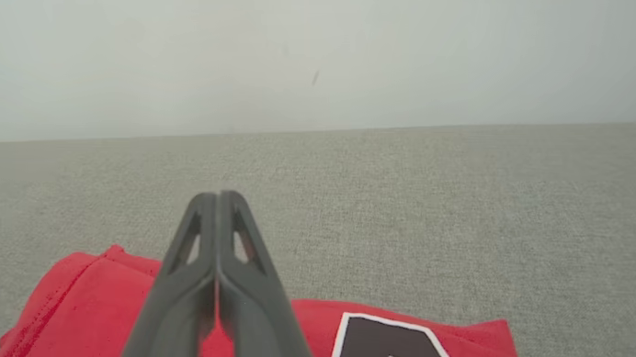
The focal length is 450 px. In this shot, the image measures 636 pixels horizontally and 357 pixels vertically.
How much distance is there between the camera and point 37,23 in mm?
559

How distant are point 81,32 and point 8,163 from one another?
0.779ft

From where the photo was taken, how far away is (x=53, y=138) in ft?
2.119

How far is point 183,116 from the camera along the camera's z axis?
60.2cm

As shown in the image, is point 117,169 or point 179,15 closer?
point 117,169

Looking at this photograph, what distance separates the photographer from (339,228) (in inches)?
10.89

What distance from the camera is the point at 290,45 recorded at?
541 mm

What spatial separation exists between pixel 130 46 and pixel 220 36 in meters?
0.126

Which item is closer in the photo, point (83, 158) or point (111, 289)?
point (111, 289)

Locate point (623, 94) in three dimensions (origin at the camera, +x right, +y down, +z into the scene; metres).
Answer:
(0.316, -0.087, 0.529)

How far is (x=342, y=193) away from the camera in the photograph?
31.3cm

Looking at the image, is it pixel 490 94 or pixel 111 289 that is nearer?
pixel 111 289

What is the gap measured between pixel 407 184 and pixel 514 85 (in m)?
0.288

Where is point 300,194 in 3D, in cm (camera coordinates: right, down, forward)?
(-1.2, 1.0, 31.4)

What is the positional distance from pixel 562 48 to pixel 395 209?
1.104ft

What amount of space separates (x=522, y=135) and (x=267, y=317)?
352 mm

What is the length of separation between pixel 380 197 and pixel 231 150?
151 millimetres

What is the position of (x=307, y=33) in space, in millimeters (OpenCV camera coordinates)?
(-13, -170, 532)

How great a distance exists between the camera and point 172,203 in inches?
12.28

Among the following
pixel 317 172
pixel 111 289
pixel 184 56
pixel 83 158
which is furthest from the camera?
pixel 184 56

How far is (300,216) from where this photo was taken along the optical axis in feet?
0.955

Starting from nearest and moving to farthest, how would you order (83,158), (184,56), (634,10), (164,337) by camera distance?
(164,337) → (83,158) → (634,10) → (184,56)

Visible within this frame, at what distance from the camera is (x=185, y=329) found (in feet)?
0.223
